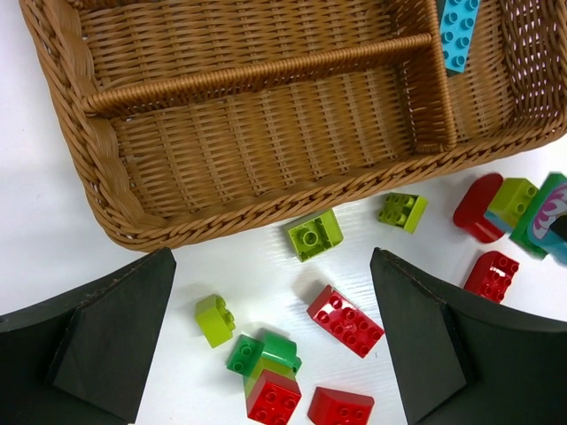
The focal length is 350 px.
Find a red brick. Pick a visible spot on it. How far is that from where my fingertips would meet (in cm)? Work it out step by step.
Where the fingertips would meet: at (271, 256), depth ≈ 14.9 cm
Red brick: at (345, 320), depth ≈ 29.8 cm
Forward = object depth - fingertip depth = 29.8 - 14.9 = 14.9 cm
Right of the fingertips ≈ 5.8 cm
Down from the fingertips ≈ 7.4 cm
Straight-line distance = sqrt(forward^2 + right^2 + down^2) = sqrt(14.9^2 + 5.8^2 + 7.4^2) = 17.6 cm
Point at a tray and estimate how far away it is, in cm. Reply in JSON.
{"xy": [266, 199], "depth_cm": 26.1}
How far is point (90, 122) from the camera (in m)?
0.226
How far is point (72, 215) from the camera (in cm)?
27.9
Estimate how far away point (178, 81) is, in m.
0.225
